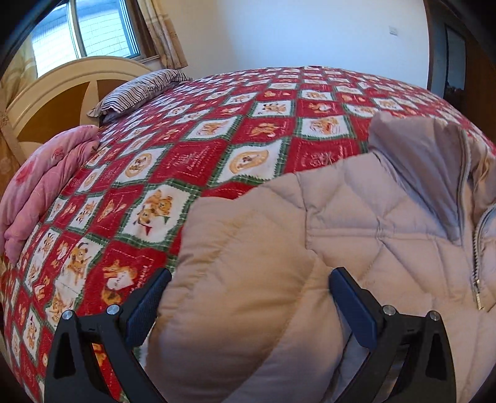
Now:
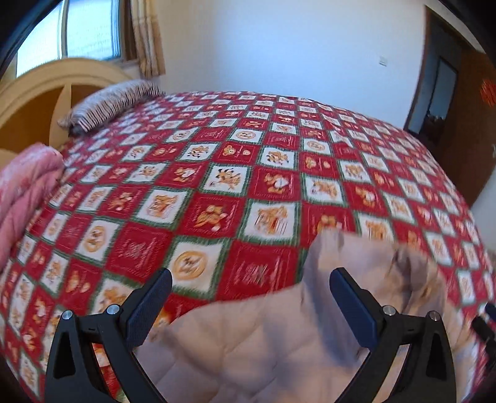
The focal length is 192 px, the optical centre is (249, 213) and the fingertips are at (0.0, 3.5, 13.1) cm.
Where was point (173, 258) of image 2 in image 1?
[229, 159]
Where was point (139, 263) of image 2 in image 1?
[191, 165]
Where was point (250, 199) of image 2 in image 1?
[299, 117]
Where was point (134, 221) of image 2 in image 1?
[183, 141]
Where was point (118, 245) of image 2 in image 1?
[165, 161]
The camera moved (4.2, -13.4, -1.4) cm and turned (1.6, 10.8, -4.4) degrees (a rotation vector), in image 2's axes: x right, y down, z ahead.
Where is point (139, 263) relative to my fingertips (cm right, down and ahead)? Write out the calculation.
Same point in image 1: (191, 165)
Lens distortion: too large to triangulate
Estimated depth ≈ 23.4 cm
Right of the camera ≈ -15.8 cm
Down from the camera ≈ 7.2 cm
Offset = (right, down, depth) − fingertips = (-15.8, 7.2, 23.4) − (0.0, 3.5, 13.1) = (-15.8, 3.7, 10.3) cm
Between the fingers? no
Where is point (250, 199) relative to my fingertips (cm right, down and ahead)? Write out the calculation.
Same point in image 1: (299, 117)
Lens distortion: too large to triangulate
Estimated depth ≈ 33.1 cm
Right of the camera = (x − centre x) × depth ÷ focal length = (250 − 249) × 33.1 ÷ 192 = 0.2 cm
Down from the camera = (y − centre y) × depth ÷ focal length = (199 − 213) × 33.1 ÷ 192 = -2.4 cm
Offset = (right, down, depth) − fingertips = (0.2, -2.4, 33.1) − (0.0, 3.5, 13.1) = (0.2, -5.9, 20.0) cm
Between the fingers? no
